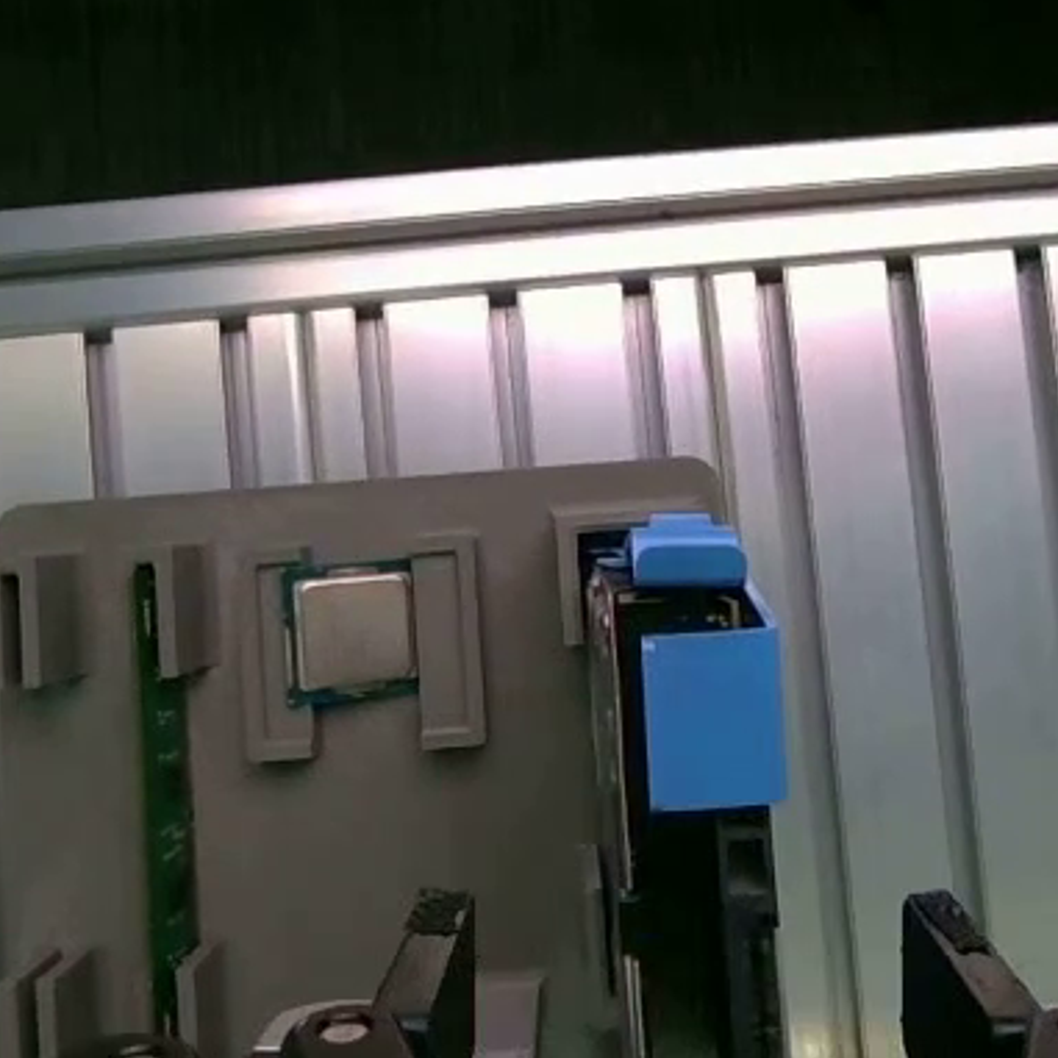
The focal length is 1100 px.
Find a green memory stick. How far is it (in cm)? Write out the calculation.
Position in the image: (165, 803)
Opposite edges: (157, 597), (177, 1011)
Size in pixels = √((177 - 157)² + (1011 - 597)²) = 414 px
True size ≈ 10.9 cm
Depth = focal length × true size / size in pixels = 1100 × 10.9 / 414 = 29.0 cm
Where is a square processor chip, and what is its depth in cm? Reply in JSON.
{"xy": [356, 631], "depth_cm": 30.0}
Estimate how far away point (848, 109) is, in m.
1.156
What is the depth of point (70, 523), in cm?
30.7
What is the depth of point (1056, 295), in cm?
33.0
